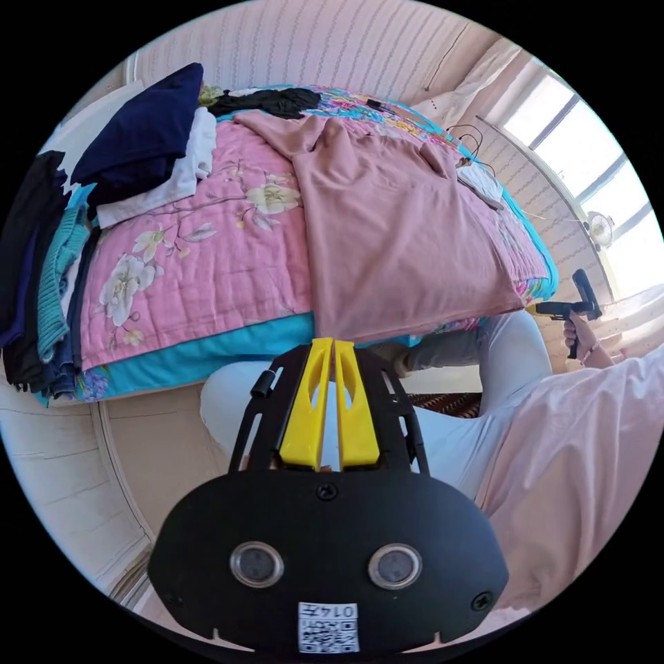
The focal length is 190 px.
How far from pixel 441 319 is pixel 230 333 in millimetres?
404

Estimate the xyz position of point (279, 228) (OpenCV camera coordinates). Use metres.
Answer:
(-0.094, -0.187, 0.291)

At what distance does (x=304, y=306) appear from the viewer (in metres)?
0.287

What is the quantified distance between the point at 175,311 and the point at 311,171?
399 mm

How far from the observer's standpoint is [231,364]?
0.923ft

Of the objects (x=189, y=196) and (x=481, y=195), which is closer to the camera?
(x=189, y=196)

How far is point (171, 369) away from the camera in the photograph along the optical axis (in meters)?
0.259

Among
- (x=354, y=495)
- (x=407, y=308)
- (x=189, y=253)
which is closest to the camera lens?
(x=354, y=495)

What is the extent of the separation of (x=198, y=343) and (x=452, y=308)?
0.491 meters

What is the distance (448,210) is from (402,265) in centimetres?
28.1

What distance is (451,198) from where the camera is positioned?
41.1cm

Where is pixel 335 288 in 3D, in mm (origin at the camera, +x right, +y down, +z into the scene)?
(0, -79, 296)

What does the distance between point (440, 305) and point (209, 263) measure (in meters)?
0.430

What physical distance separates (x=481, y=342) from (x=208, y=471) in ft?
3.731

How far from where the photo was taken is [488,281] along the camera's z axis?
15.70 inches

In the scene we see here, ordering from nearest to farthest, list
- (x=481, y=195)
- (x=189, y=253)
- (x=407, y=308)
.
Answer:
(x=189, y=253) → (x=407, y=308) → (x=481, y=195)

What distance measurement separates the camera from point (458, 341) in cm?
61.6

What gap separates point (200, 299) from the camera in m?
0.243

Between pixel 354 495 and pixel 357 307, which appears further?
pixel 357 307

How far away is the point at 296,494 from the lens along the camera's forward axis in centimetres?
4.5

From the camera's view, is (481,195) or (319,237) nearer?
(319,237)

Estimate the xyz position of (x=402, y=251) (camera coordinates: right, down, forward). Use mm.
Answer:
(124, -162, 327)

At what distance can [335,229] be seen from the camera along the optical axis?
310mm
